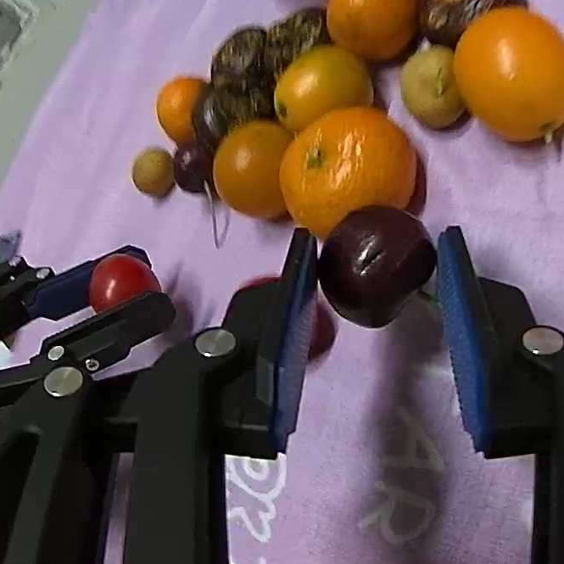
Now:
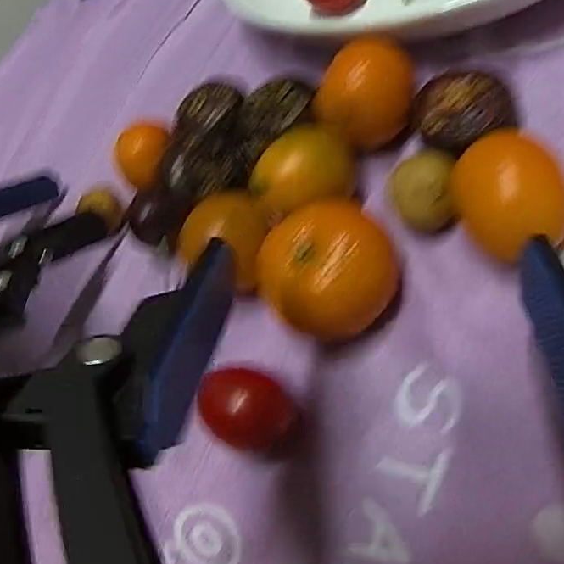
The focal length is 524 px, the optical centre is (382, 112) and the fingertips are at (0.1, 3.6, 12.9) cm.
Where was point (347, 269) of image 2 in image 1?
[355, 165]
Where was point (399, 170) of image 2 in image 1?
[406, 70]
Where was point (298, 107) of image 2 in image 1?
[314, 32]
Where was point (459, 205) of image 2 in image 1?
[463, 92]
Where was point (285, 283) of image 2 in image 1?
[302, 191]
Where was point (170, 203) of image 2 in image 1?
[206, 148]
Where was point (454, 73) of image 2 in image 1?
out of view
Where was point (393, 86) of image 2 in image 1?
out of view
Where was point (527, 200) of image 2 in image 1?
[522, 71]
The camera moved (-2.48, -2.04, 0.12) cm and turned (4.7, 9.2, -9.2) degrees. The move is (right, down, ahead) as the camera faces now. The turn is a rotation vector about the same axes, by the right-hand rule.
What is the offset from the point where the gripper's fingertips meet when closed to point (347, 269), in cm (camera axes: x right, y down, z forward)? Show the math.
Same point in image 1: (355, 165)
Lens distortion: small
With the camera's turn undone = (355, 165) rotated by (-4.7, -9.2, 9.2) degrees = (257, 198)
Shift in x = 257 - 347 = -90 px
Pixels from centre = 257 - 382 = -125 px
Depth = (focal length * move right - pixels from centre * move ahead) / shift = (524 * (-2.48) - (-125) * 0.12) / (-90) = (-1299.52 - (-15)) / (-90) = -1284.52 / (-90) = 14.3 cm
Right of the camera ≈ -1.0 cm
Down from the camera ≈ 4.4 cm
Offset = (right, down, depth) - fingertips = (-1.0, 4.4, 14.3) - (0.1, 3.6, 12.9) = (-1.1, 0.8, 1.4) cm
Would closing now pinch that exact spot? maybe
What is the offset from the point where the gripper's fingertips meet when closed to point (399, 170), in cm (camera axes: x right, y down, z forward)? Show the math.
Same point in image 1: (406, 70)
Lens distortion: small
With the camera's turn undone = (406, 70) rotated by (-4.7, -9.2, 9.2) degrees = (325, 110)
Shift in x = 325 - 399 = -74 px
Pixels from centre = 325 - 382 = -57 px
Depth = (focal length * move right - pixels from centre * move ahead) / shift = (524 * (-2.48) - (-57) * 0.12) / (-74) = (-1299.52 - (-6.84)) / (-74) = -1292.68 / (-74) = 17.5 cm
Right of the camera = (x - centre x) * depth / focal length = (399 - 382) * 17.5 / 524 = 0.6 cm
Down from the camera = (y - centre y) * depth / focal length = (170 - 112) * 17.5 / 524 = 1.9 cm
Offset = (right, down, depth) - fingertips = (0.6, 1.9, 17.5) - (0.1, 3.6, 12.9) = (0.5, -1.7, 4.6) cm
Would closing now pinch that exact spot? no
